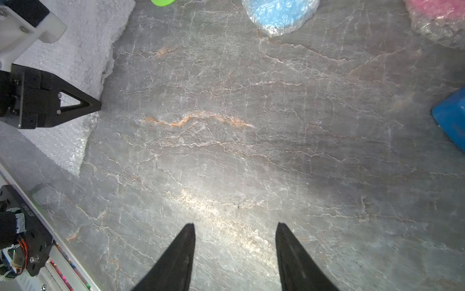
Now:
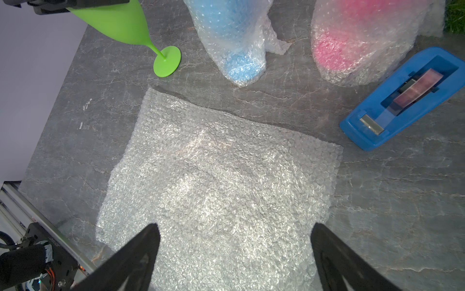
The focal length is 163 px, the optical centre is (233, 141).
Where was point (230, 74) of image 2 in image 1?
[259, 13]
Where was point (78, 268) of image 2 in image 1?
[54, 245]
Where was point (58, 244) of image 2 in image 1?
[33, 213]
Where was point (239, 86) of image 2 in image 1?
[270, 35]
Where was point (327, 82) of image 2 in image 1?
[422, 38]
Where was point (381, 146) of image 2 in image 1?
out of view
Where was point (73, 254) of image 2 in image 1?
[48, 228]
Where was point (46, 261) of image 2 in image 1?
[18, 232]
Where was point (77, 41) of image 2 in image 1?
out of view
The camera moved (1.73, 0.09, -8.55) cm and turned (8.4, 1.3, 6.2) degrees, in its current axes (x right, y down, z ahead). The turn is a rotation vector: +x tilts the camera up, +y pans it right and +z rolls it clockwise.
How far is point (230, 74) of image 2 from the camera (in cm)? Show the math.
Match in image 1: (259, 13)
Lens distortion: small, but non-square pixels can throw off triangulation
Depth by eye ≈ 29.3 cm
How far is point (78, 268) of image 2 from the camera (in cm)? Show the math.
Match in image 1: (54, 245)
Lens distortion: small, but non-square pixels can throw off triangulation
Depth by eye ≈ 34.3 cm
